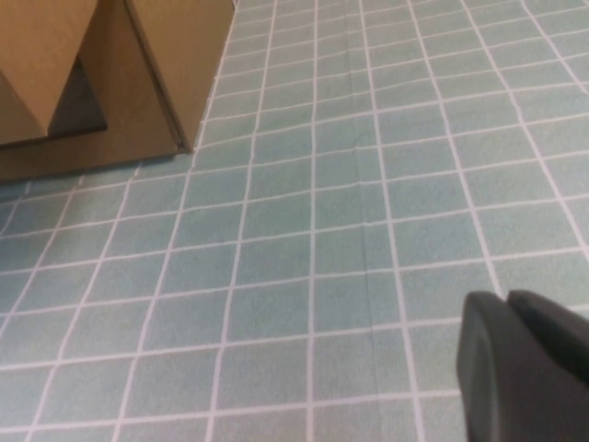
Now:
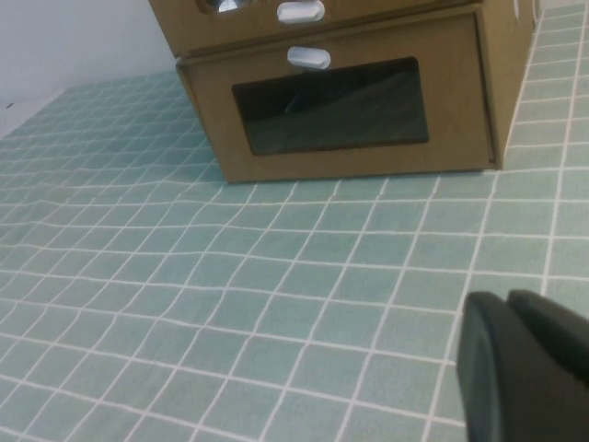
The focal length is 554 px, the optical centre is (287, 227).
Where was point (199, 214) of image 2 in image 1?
out of view
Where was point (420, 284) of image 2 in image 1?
[116, 273]
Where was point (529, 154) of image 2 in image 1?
[226, 125]
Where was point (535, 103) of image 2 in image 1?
[232, 77]
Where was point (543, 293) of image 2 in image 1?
[237, 258]
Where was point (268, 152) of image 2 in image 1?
out of view
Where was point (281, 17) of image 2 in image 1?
out of view
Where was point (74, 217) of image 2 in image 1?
out of view
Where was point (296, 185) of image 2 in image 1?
out of view
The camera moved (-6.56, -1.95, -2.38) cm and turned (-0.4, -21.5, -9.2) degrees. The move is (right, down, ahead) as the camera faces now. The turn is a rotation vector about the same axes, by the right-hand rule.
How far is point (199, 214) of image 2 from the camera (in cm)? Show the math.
Same point in image 1: out of view, so can't triangulate
Depth ≈ 54.5 cm
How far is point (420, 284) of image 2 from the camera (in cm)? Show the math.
Same point in image 1: (116, 273)
Lens distortion: small
With the camera's turn undone = (116, 273) rotated by (0.4, 21.5, 9.2) degrees = (324, 257)
Disparity in x = 324 − 420 = -96 px
Pixels from centre = 324 − 287 = 37 px
Depth = (focal length × move right − pixels from centre × move ahead) ÷ disparity = (554 × (-6.56) − 37 × (-2.38)) ÷ (-96) = (-3634.24 − (-88.06)) ÷ (-96) = -3546.18 ÷ (-96) = 36.9 cm
